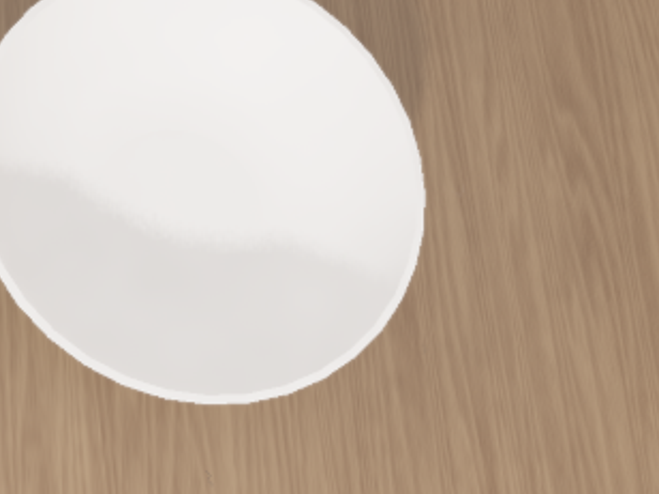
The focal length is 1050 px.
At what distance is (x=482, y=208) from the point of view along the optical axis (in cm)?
46.6

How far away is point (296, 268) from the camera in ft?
1.360

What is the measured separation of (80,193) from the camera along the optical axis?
39.5cm

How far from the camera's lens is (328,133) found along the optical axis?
425 millimetres

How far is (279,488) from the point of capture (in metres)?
0.394
